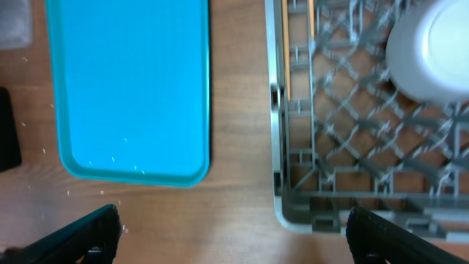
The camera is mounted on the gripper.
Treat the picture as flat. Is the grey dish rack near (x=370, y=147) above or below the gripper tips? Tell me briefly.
The grey dish rack near (x=370, y=147) appears above the gripper tips in the picture.

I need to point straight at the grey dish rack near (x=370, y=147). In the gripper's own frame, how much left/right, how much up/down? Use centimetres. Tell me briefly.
It's 18.5 centimetres to the right and 8.2 centimetres down.

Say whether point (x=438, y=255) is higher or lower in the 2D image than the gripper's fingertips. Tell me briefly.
In the 2D image, point (x=438, y=255) appears lower than the gripper's fingertips.

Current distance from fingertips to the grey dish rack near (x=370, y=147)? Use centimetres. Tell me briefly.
Around 29.1 centimetres to the grey dish rack near (x=370, y=147).

